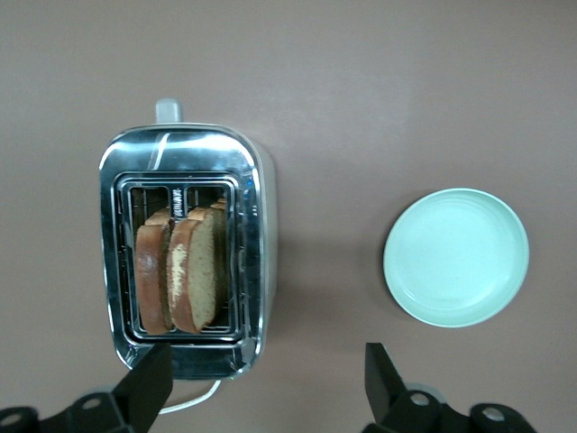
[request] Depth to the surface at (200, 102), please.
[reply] Roughly 18.8 in.
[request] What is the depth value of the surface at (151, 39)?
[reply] Roughly 18.4 in.
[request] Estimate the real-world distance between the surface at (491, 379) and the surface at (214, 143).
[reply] Roughly 21.1 in.
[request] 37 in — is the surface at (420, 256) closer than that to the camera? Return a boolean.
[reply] True
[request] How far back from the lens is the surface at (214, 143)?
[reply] Roughly 12.0 in.
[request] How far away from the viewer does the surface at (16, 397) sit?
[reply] Roughly 21.8 in.
